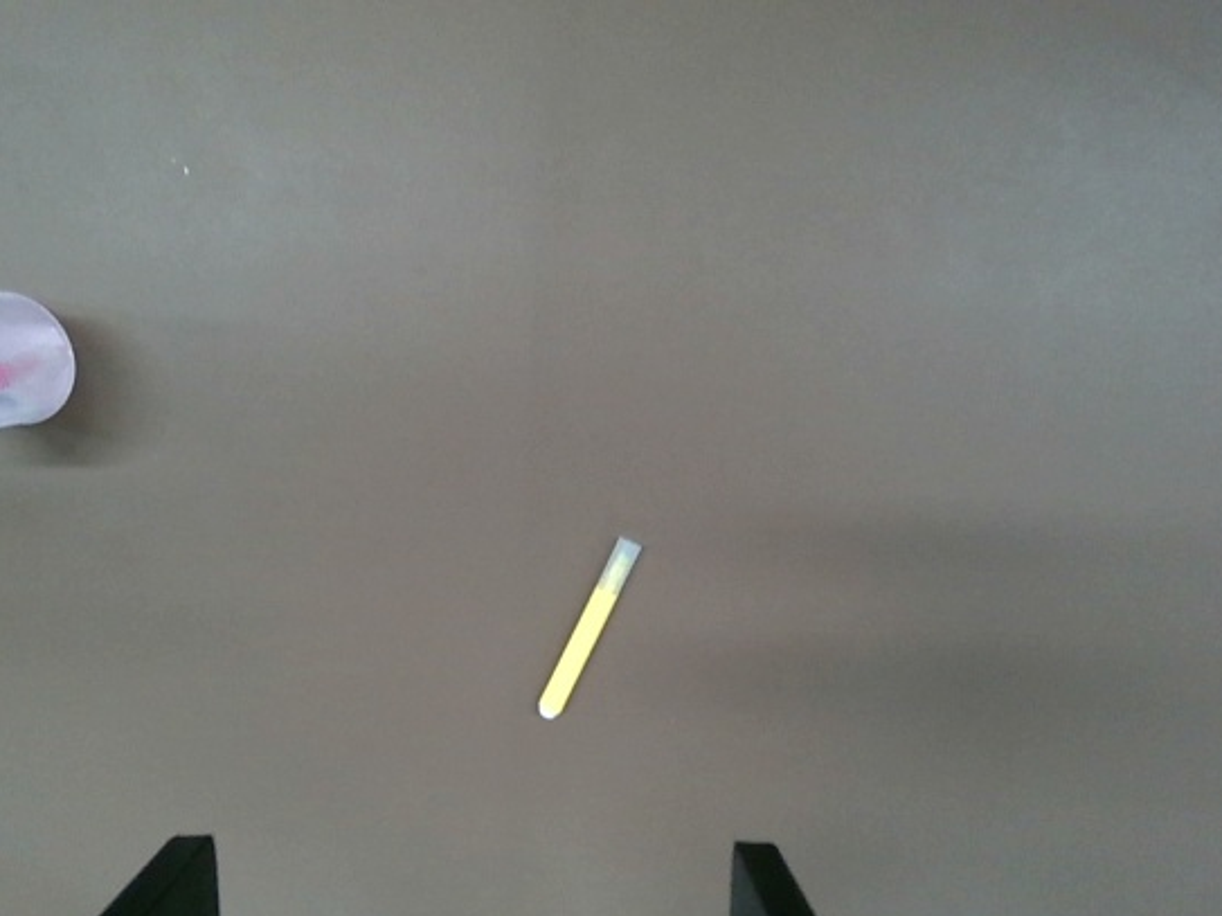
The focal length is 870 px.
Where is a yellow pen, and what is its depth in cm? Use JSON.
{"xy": [617, 568], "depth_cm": 56.1}
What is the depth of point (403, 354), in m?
0.539
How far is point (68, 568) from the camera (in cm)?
58.5
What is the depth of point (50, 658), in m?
0.602
